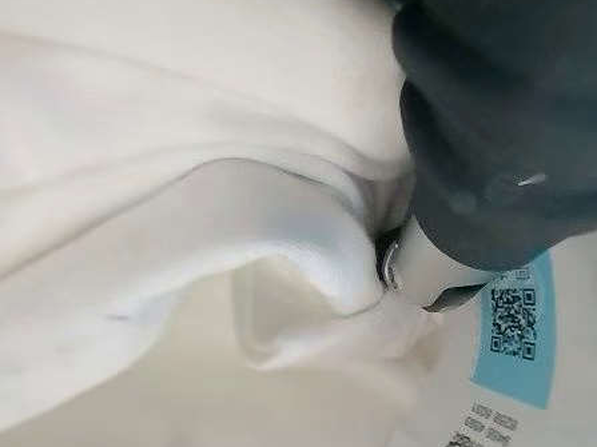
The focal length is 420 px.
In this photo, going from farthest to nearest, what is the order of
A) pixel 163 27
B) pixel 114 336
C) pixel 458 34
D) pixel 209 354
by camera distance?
pixel 209 354
pixel 114 336
pixel 163 27
pixel 458 34

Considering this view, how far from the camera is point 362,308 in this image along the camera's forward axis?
10.2cm

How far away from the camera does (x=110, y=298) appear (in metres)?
0.11

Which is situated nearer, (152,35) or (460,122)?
(460,122)

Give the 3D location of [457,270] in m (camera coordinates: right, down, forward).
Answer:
(0.033, 0.010, 0.082)

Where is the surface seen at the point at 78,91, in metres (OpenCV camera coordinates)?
(-0.047, -0.029, 0.099)

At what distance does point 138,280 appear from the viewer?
10.7cm

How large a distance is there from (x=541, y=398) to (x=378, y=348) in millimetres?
44

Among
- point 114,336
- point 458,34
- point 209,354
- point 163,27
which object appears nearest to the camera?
point 458,34

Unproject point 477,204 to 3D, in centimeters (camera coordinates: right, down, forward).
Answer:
(2.9, -0.3, 6.5)

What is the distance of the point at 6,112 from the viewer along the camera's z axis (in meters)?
0.10

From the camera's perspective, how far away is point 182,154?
3.91 inches

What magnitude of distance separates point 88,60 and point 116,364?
8.0 cm

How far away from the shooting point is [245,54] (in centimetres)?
8.3

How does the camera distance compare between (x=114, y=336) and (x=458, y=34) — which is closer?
(x=458, y=34)

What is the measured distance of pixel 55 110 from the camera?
102 mm

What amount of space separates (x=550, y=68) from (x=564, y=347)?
0.149 ft

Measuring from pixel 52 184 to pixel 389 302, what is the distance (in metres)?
0.09

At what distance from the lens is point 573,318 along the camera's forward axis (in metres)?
0.06

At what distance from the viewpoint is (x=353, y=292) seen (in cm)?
9.6

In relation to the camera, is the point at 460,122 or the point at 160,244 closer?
the point at 460,122

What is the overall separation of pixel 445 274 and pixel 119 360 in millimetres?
95
